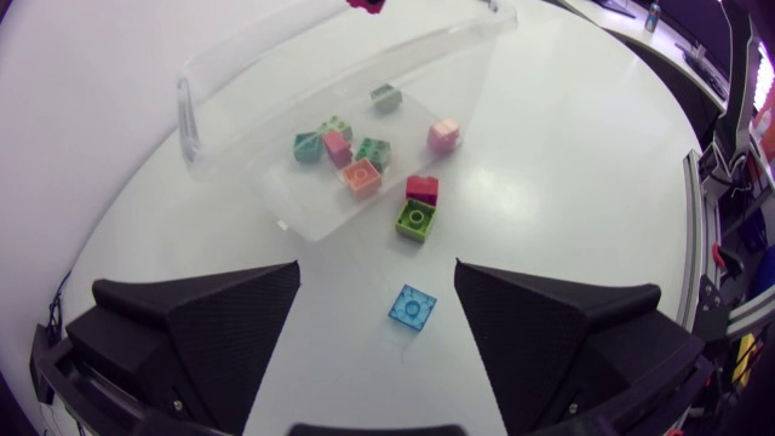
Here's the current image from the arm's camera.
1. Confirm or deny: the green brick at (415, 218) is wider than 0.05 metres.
No.
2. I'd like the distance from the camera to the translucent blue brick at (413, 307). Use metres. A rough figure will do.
0.22
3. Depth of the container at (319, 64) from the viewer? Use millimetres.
295
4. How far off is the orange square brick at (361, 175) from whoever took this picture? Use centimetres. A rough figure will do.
24
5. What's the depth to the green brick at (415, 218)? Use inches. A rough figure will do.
11
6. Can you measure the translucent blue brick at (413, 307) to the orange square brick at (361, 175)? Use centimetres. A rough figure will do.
12
